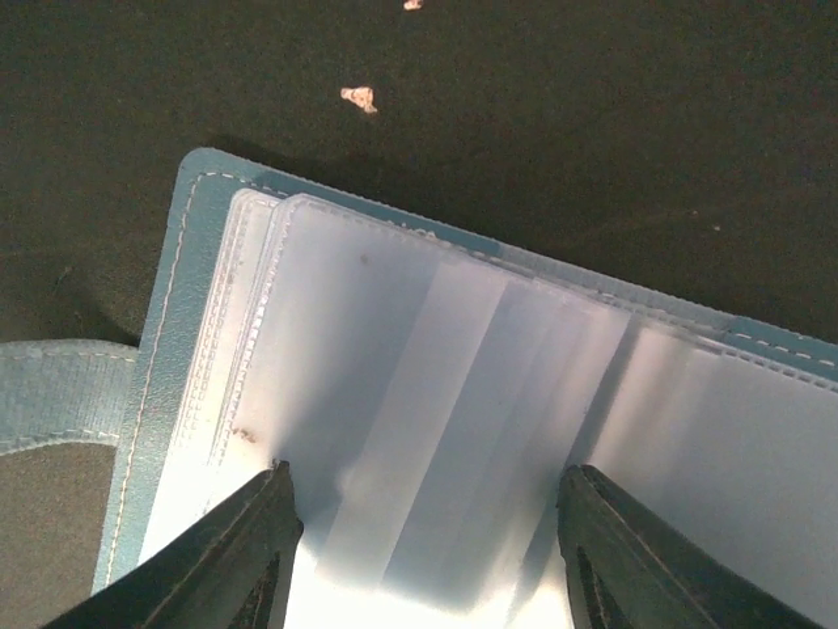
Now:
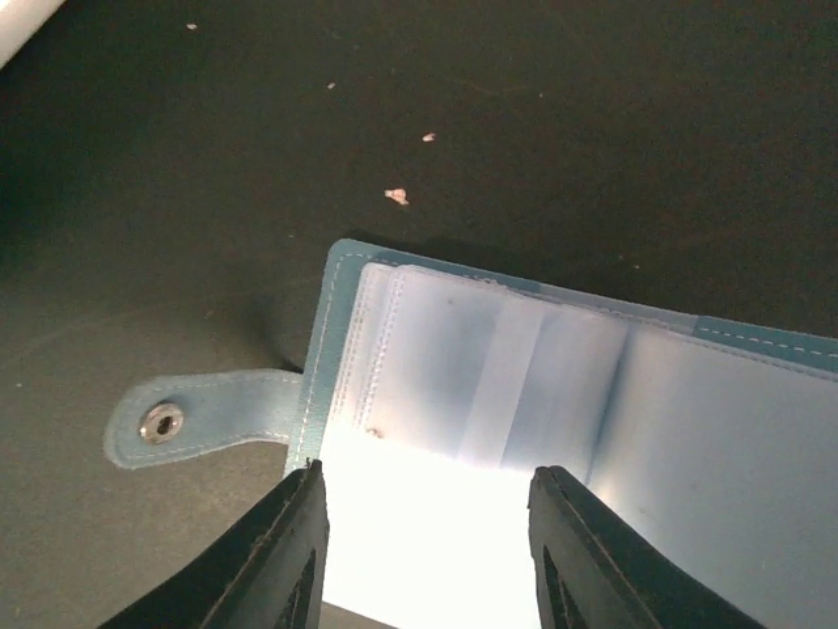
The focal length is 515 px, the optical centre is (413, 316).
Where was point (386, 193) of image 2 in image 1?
[343, 92]
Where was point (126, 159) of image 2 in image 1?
out of view
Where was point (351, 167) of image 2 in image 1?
[287, 45]
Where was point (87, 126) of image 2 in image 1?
out of view
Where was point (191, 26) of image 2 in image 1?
out of view
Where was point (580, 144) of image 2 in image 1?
[651, 36]
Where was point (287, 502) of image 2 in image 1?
on the gripper
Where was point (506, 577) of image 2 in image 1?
out of view
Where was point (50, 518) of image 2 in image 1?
out of view
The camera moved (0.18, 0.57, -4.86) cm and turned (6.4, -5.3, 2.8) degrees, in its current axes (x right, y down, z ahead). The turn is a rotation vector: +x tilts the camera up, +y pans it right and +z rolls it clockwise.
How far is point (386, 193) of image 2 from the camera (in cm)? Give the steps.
Same point in image 1: (343, 92)
Lens distortion: small
With the camera's turn undone = (343, 92) rotated by (-6.4, 5.3, -2.8) degrees = (384, 161)
Parallax in y = 161 − 193 = -32 px
Pixels from centre = 161 − 316 = -155 px
Depth = (focal length × move down − pixels from centre × move ahead) ÷ parallax = (515 × 0.57 − (-155) × (-4.86)) ÷ (-32) = (293.55 − 753.3) ÷ (-32) = -459.75 ÷ (-32) = 14.4 cm
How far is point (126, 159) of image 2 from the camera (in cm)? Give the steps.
Same point in image 1: out of view, so can't triangulate
Depth by eye ≈ 15.5 cm
